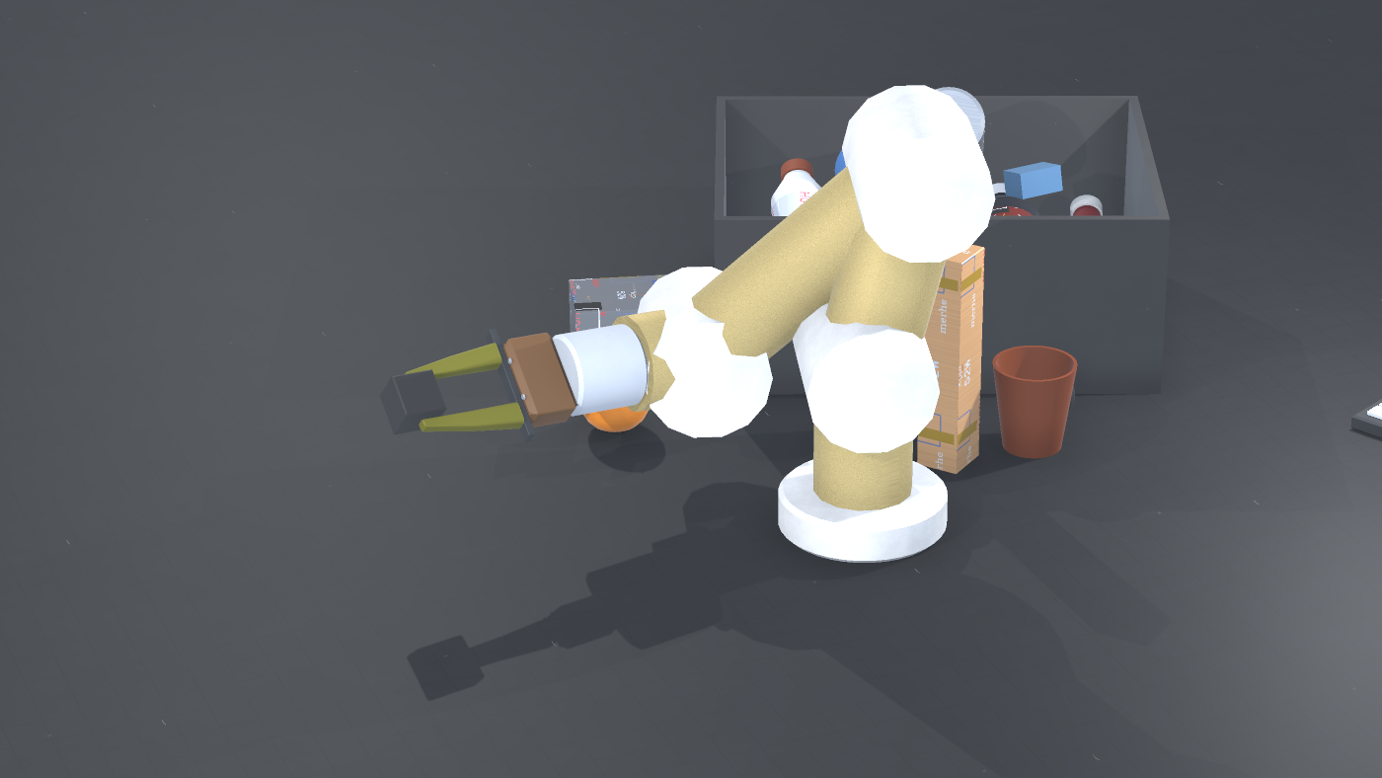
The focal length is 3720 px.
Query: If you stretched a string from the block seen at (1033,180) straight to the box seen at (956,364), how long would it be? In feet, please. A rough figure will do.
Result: That's roughly 1 foot.
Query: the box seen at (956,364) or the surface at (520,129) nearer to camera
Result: the box seen at (956,364)
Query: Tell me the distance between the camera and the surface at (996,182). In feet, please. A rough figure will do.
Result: I'd say 12 feet.
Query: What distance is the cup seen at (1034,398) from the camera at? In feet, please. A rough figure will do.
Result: 10 feet, roughly.
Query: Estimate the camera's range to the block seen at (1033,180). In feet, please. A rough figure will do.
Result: Depth: 11 feet.
